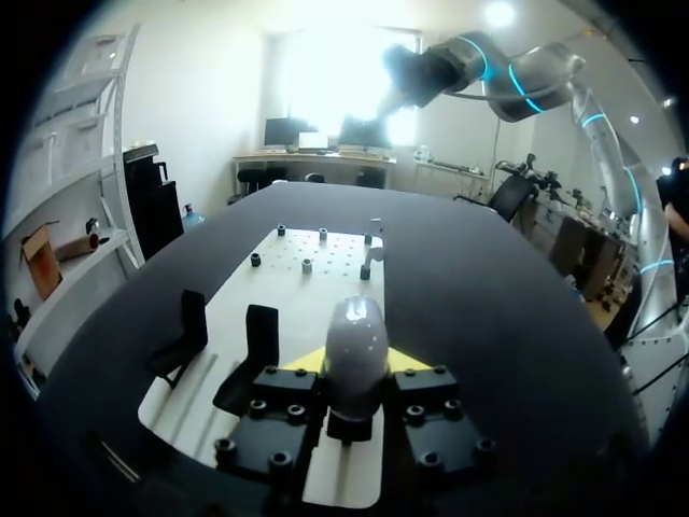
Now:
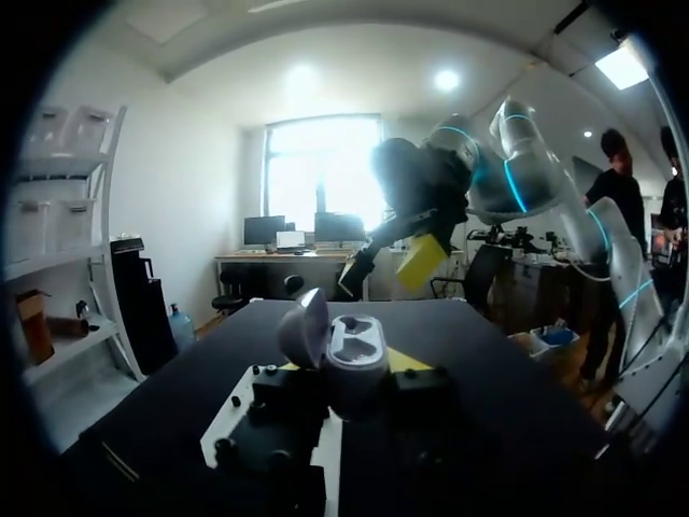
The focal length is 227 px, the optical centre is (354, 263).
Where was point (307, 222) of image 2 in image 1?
[332, 129]
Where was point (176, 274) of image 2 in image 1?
[191, 175]
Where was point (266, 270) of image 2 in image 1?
[286, 169]
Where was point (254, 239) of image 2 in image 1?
[275, 140]
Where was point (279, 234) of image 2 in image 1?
[302, 134]
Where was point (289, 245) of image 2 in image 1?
[311, 145]
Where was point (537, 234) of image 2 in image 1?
[565, 186]
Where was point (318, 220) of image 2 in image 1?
[343, 124]
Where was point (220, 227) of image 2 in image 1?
[240, 130]
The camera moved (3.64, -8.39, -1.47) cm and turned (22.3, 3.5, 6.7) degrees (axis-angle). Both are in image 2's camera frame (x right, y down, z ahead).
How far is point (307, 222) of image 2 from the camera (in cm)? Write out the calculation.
In image 1: (332, 129)
Lens distortion: too large to triangulate
Depth by eye ≈ 297.3 cm
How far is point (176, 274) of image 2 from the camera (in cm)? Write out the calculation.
In image 1: (191, 175)
Lens distortion: too large to triangulate
Depth by eye ≈ 164.4 cm
